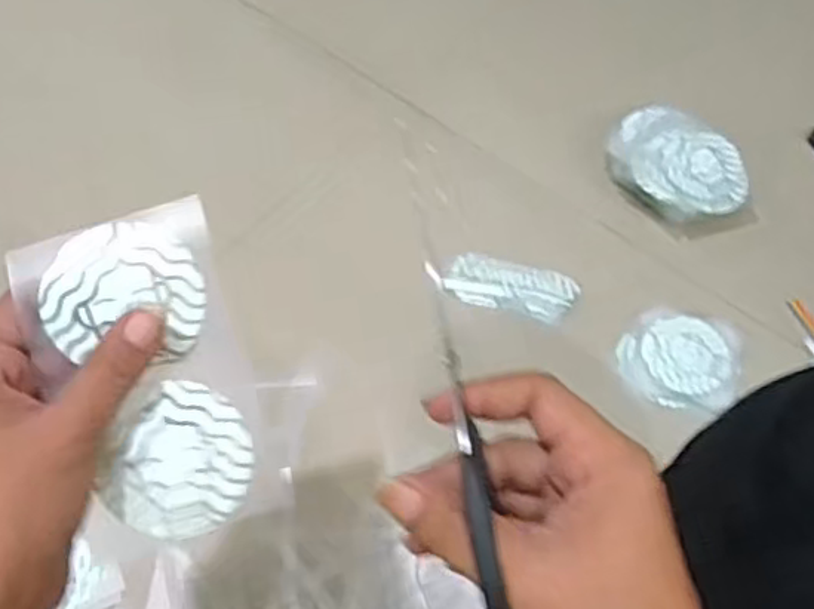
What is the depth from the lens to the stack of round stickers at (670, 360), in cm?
72.5
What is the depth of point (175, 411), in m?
0.38
